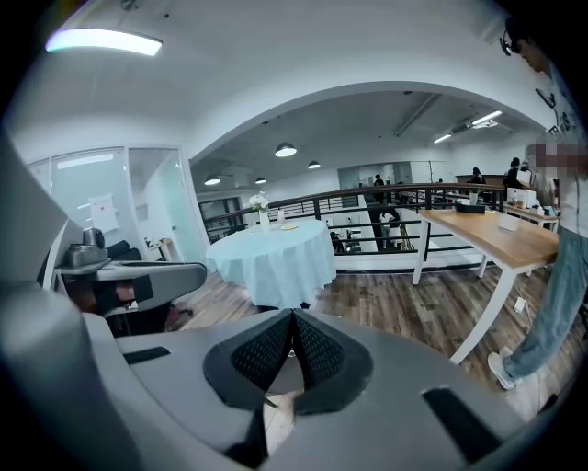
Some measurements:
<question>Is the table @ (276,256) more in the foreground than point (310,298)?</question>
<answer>Yep</answer>
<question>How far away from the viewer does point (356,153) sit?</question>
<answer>It's 433.0 centimetres away.</answer>
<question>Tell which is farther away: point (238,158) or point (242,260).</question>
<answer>Point (238,158) is the farther one.</answer>
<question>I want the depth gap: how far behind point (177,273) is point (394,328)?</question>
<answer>Looks like 71.0 centimetres.</answer>
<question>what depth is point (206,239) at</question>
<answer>Point (206,239) sits about 232.8 centimetres away.</answer>
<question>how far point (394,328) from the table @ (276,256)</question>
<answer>That's roughly 102.3 centimetres.</answer>
